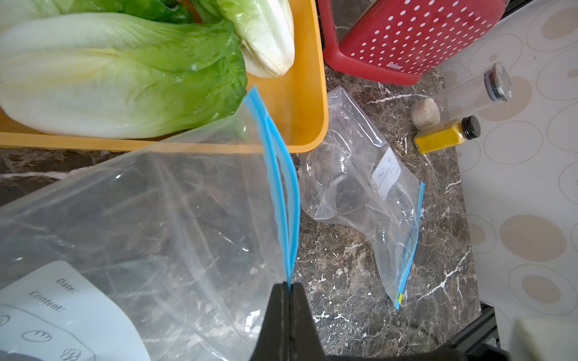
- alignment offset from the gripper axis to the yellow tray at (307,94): Right: 0.03 meters, then up: 0.06 meters.
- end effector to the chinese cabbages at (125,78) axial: 0.10 meters.
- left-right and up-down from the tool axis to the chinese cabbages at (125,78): Left: 0.12 meters, then up: 0.08 meters.
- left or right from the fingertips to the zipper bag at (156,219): Left.
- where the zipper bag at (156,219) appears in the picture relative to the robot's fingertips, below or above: Above.
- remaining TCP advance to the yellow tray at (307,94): 0.25 meters.
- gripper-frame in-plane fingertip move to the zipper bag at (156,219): Left: 0.14 meters, then down: 0.05 meters.
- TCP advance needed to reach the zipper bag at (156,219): 0.12 meters.
